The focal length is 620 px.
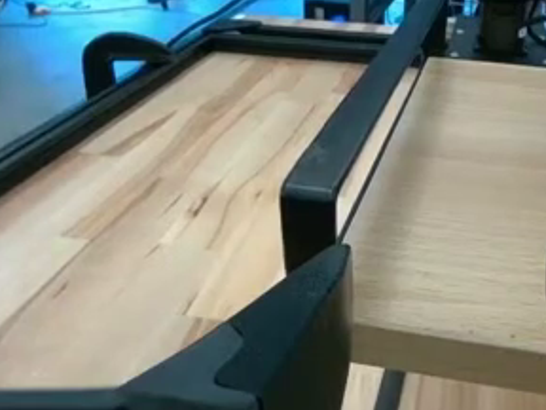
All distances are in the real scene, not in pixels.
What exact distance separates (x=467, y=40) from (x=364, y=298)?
0.68 meters

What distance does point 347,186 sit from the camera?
0.13m

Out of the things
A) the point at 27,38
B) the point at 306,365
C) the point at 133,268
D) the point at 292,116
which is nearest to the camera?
the point at 306,365

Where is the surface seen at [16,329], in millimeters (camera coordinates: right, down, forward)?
(-138, 67, 375)

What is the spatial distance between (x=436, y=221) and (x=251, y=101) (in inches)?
20.83

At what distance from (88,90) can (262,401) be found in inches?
29.17

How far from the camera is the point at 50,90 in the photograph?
3389mm

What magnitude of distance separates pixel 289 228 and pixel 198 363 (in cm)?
5.6

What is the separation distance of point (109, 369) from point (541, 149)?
0.24 metres

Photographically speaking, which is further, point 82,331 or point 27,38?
point 27,38

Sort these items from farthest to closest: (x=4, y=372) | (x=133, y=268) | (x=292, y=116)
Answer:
(x=292, y=116)
(x=133, y=268)
(x=4, y=372)

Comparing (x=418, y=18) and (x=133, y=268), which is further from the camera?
(x=133, y=268)

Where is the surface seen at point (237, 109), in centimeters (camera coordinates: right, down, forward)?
(-3.4, -10.2, 66.2)

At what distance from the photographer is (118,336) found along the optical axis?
1.178 feet

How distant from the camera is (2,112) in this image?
10.343 ft

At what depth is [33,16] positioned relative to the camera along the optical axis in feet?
14.73

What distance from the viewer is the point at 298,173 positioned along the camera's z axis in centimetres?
12.4

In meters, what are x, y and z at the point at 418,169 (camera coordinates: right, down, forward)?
(0.047, -0.011, 0.195)

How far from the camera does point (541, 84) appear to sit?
0.26 meters

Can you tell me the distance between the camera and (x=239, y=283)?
1.305ft

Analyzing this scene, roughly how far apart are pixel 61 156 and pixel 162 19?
3.76 metres

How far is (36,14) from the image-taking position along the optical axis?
14.634 feet

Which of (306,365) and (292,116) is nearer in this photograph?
(306,365)
